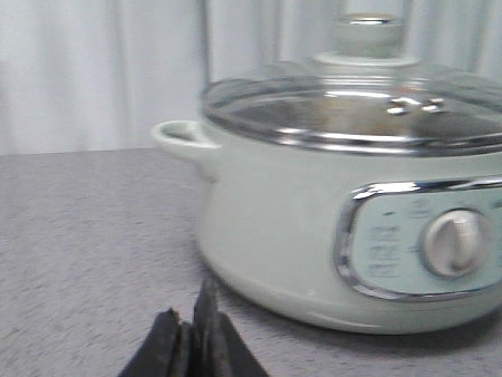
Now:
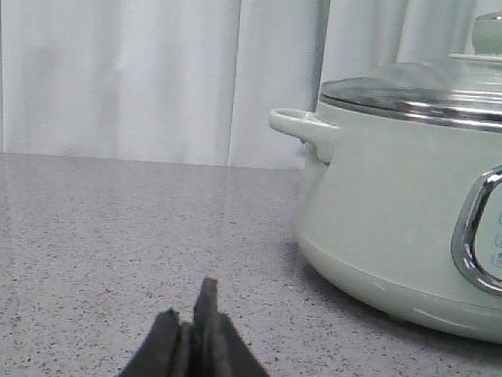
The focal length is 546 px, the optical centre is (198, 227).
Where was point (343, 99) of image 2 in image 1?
[220, 119]
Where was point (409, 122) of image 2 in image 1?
[282, 146]
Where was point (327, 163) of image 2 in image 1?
[213, 181]
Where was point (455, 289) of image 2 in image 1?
[340, 296]
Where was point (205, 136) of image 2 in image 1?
[104, 120]
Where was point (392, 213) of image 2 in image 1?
[277, 231]
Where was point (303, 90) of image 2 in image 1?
[196, 64]
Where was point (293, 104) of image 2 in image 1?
[187, 82]
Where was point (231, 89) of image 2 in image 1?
[123, 70]
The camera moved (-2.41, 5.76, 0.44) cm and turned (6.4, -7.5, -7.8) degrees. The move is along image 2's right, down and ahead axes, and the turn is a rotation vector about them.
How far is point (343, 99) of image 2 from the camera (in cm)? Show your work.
Same point in image 1: (220, 119)
Lens distortion: small
With the camera's turn undone = (220, 119) rotated by (-6.4, 7.5, 7.8) degrees = (302, 189)
Shift in y = 189 - 99 = 90 px
Pixels from centre = 189 - 227 = -38 px
Depth = (focal length * move down - pixels from centre * move ahead) / shift = (546 * 5.76 - (-38) * 0.44) / 90 = (3144.96 - (-16.72)) / 90 = 3161.68 / 90 = 35.1 cm
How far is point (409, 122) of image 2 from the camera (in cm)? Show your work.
Same point in image 1: (282, 146)
Lens distortion: small
With the camera's turn undone = (282, 146) rotated by (-6.4, 7.5, 7.8) degrees = (362, 223)
Shift in y = 223 - 122 = 101 px
Pixels from centre = 223 - 227 = -4 px
Depth = (focal length * move down - pixels from centre * move ahead) / shift = (546 * 5.76 - (-4) * 0.44) / 101 = (3144.96 - (-1.76)) / 101 = 3146.72 / 101 = 31.2 cm
